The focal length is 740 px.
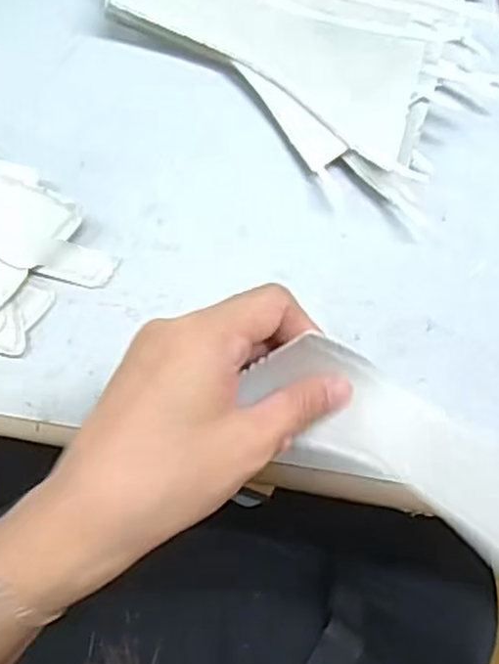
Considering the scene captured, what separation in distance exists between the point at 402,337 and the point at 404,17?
15.1 centimetres

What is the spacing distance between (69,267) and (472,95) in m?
0.218

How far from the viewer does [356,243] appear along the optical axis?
0.379 m

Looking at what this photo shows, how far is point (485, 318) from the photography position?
15.04 inches

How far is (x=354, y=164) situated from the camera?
374 mm

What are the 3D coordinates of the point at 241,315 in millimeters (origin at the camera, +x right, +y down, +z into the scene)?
(-3, -6, 265)

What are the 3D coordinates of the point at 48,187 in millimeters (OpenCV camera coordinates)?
(-98, -69, 363)

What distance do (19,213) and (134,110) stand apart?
7.8 cm

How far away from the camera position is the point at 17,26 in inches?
14.86

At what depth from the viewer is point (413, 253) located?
381mm

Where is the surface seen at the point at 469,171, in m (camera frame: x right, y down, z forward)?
(0.110, -0.080, 0.383)

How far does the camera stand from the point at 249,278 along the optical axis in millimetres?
377

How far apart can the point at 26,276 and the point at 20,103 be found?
0.087 meters

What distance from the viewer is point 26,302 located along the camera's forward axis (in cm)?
36.3

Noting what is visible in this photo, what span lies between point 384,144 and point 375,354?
102 mm

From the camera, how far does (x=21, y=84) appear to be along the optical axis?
14.79 inches

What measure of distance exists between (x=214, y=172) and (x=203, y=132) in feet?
0.066

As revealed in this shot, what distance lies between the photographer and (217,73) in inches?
14.78
